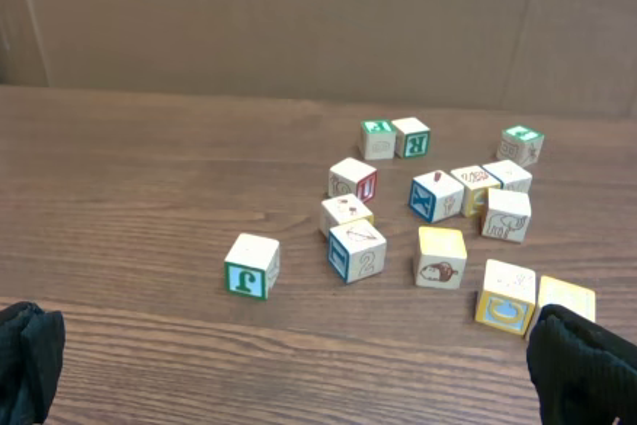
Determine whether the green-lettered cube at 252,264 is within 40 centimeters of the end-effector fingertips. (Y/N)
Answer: Y
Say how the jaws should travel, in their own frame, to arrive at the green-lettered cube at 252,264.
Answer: left by 1.6 centimeters; down by 12.4 centimeters; forward by 18.0 centimeters
